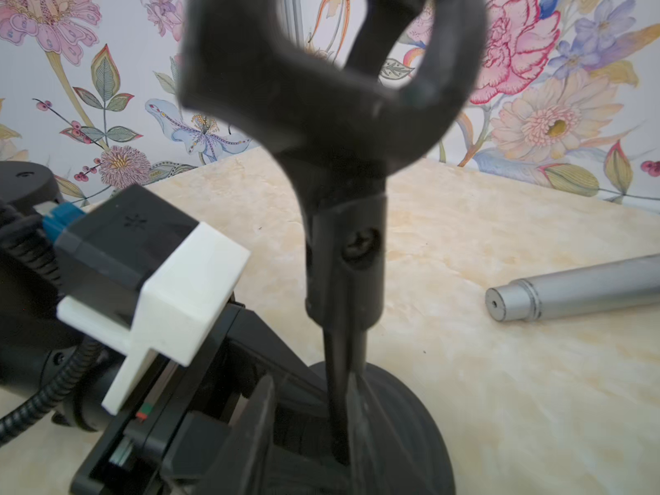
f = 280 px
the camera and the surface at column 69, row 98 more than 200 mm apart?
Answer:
Yes
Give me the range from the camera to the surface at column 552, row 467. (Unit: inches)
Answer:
6.8 in
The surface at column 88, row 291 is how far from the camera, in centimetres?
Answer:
8.2 cm
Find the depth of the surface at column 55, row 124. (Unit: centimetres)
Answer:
43.5 cm
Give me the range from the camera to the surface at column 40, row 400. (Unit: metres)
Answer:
0.119 m
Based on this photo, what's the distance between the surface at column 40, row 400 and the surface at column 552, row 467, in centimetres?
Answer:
26.9 cm
